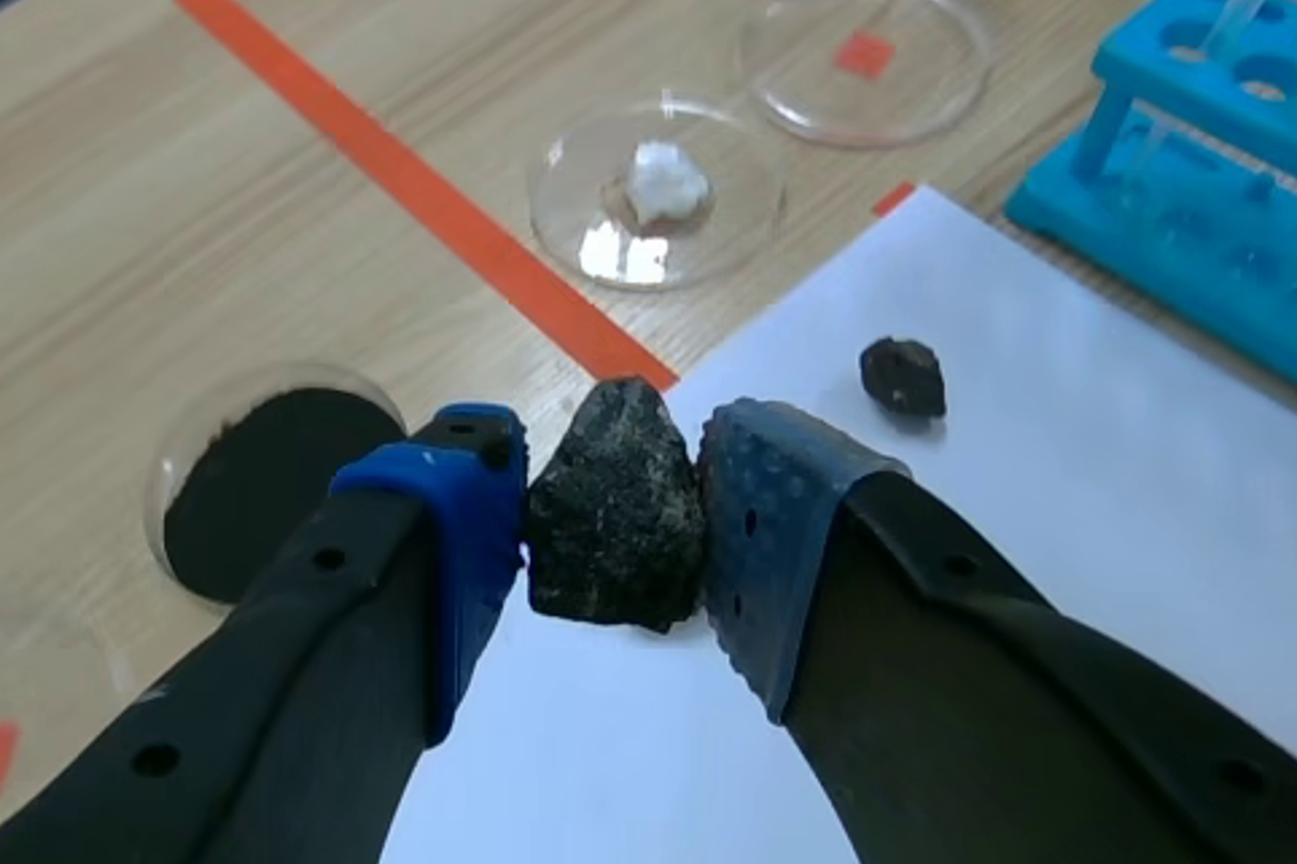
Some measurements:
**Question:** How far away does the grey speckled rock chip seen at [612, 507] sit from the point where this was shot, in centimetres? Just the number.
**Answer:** 13.1

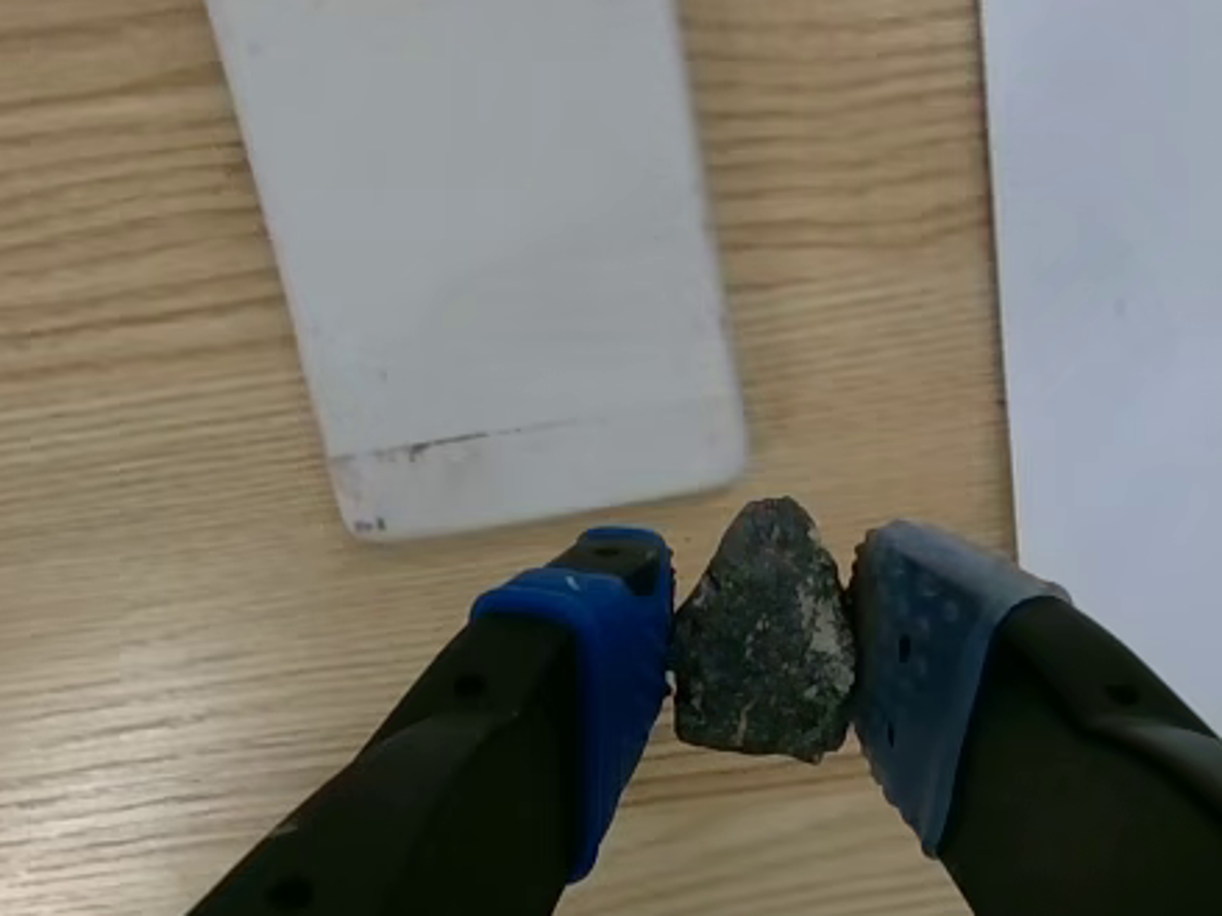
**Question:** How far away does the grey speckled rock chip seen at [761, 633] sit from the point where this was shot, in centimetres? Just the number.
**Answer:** 12.7

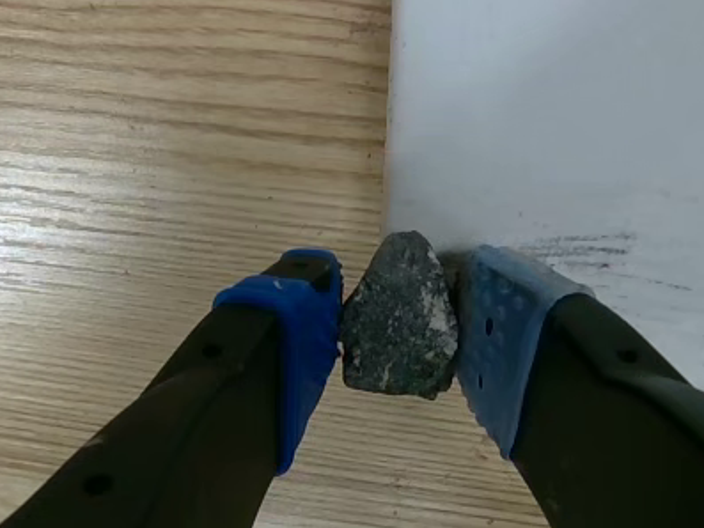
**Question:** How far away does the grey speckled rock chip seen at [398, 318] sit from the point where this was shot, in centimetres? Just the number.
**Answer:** 12.6

